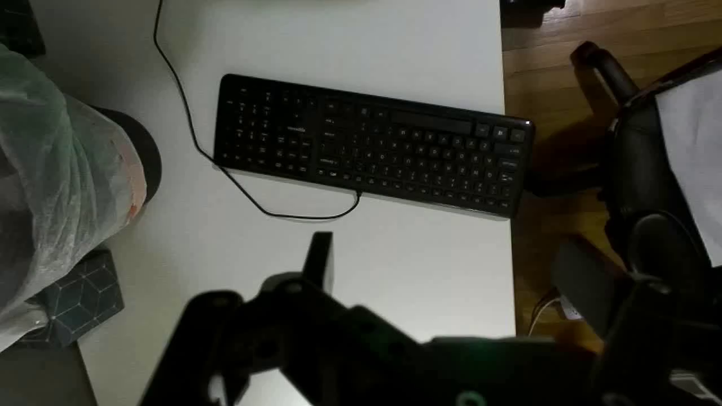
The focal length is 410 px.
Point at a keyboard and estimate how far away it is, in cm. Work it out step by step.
Location: (373, 146)
Endpoints: (216, 117), (525, 170)
Span in pixels = √((525 − 216)² + (170 − 117)²) = 314 px
True span ≈ 45.4 cm
Depth = focal length × true span ÷ span in pixels = 410 × 45.4 ÷ 314 = 59.3 cm
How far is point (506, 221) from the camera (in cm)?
60.9
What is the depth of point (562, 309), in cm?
136.7
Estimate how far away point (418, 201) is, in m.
0.601
